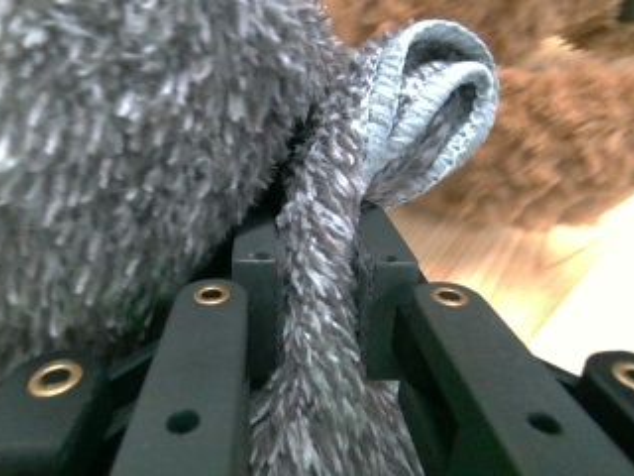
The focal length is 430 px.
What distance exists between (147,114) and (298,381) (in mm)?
58

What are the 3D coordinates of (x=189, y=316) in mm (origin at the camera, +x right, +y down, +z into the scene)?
(-21, 13, 68)

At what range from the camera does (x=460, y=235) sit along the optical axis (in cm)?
17.9

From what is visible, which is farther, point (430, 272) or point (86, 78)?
point (430, 272)

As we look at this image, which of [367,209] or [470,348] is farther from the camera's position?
[367,209]

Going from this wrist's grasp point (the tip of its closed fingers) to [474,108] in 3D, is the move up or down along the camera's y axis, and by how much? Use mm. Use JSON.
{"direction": "up", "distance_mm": 28}

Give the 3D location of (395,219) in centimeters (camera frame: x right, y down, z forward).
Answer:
(3.1, -0.8, 17.8)

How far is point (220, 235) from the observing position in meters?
0.090

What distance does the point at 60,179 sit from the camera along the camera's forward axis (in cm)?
7.7

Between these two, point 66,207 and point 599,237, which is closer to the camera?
point 66,207

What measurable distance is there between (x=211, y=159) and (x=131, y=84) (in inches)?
0.86

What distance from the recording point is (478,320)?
7.2cm

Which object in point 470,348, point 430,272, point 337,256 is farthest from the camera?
point 430,272

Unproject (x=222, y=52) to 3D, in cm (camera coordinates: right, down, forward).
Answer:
(-1.7, -3.3, 7.5)

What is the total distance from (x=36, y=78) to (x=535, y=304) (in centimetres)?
17.1

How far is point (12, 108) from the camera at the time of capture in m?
0.065

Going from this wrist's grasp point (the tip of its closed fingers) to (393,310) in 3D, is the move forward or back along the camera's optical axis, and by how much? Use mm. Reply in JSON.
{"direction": "back", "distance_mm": 25}

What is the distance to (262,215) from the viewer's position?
0.096 m

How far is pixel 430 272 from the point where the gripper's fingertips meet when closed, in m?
0.079

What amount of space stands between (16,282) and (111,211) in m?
0.021

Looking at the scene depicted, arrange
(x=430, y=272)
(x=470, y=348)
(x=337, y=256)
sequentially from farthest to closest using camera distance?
(x=430, y=272) → (x=337, y=256) → (x=470, y=348)

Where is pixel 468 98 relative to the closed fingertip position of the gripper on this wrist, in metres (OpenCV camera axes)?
(0.043, -0.031, 0.004)

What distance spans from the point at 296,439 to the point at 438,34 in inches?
3.84

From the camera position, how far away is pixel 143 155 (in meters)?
0.083

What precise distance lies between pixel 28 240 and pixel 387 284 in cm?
6.8

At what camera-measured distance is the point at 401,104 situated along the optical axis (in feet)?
0.341

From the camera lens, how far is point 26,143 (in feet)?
0.239
